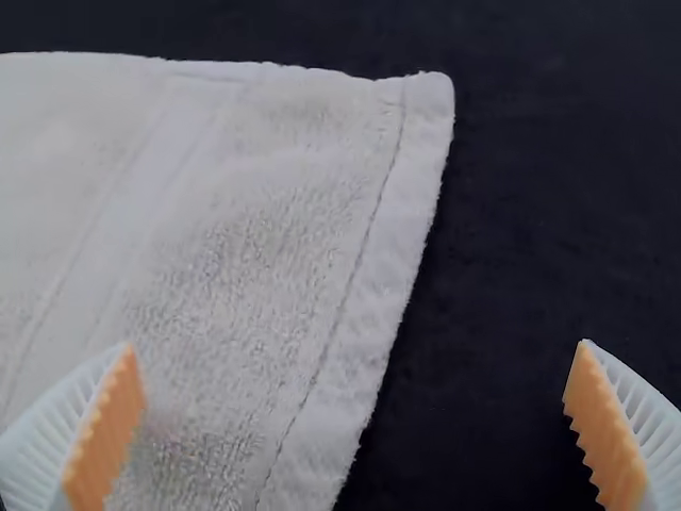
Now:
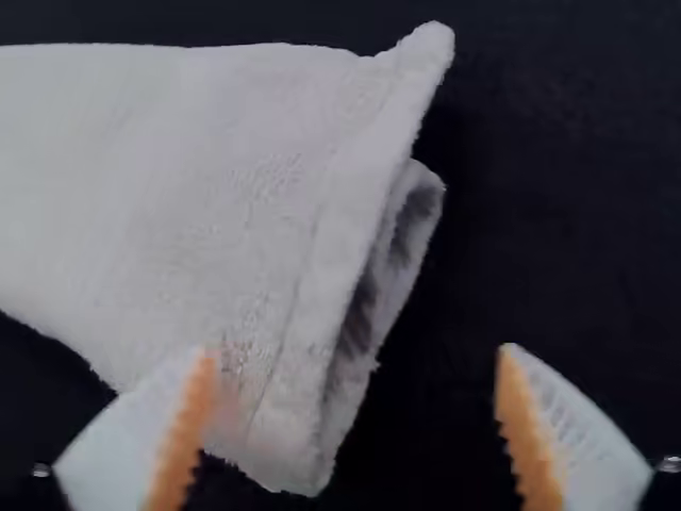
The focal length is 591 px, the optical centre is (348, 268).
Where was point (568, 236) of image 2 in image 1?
out of view
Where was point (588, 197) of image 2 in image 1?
out of view
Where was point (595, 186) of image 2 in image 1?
out of view
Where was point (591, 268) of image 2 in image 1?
out of view
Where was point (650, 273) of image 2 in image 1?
out of view
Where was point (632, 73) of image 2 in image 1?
out of view
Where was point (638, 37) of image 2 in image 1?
out of view
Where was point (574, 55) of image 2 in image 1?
out of view
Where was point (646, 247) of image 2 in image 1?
out of view
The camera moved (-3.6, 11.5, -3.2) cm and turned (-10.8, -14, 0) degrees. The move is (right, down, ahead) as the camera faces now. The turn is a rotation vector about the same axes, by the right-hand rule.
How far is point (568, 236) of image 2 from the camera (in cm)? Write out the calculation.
In image 1: out of view, so can't triangulate
Depth by eye ≈ 12.6 cm
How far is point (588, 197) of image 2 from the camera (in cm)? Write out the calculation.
In image 1: out of view, so can't triangulate
Depth by eye ≈ 12.7 cm
